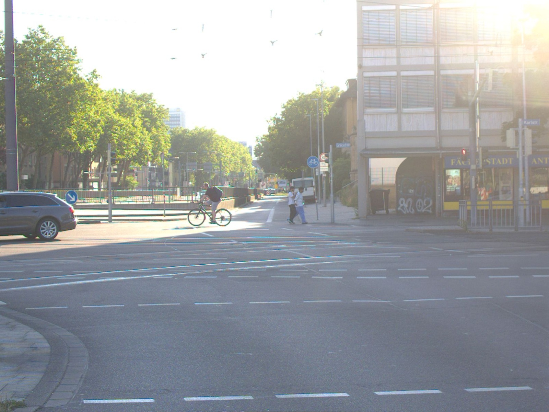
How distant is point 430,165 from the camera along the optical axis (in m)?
59.5

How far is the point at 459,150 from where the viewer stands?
174 ft

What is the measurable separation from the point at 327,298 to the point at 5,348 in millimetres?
5744

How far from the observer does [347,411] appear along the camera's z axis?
7951 millimetres

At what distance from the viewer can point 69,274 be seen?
796 inches

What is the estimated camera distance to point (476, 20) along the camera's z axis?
2152 inches

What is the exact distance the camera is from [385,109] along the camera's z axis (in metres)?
55.2

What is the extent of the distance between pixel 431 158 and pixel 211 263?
38.0m

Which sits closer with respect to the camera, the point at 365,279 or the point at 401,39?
the point at 365,279

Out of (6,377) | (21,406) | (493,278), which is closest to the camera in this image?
(21,406)

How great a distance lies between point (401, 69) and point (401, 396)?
47438mm

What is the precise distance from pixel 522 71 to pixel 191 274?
37.4 metres

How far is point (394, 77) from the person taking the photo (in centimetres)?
5508

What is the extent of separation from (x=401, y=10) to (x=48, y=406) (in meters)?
48.8

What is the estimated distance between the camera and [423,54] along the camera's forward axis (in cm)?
5505

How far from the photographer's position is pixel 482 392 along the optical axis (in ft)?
28.8

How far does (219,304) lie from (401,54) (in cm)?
4136

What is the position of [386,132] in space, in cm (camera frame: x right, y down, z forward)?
(528, -342, 5525)

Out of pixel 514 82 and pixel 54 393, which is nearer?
pixel 54 393

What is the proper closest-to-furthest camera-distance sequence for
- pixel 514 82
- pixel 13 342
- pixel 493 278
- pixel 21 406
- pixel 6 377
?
pixel 21 406, pixel 6 377, pixel 13 342, pixel 493 278, pixel 514 82

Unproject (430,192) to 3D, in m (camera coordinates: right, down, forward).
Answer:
(7.77, -0.68, 58.32)

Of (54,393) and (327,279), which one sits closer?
(54,393)

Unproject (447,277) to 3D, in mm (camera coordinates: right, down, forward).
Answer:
(2798, 1154, 19041)
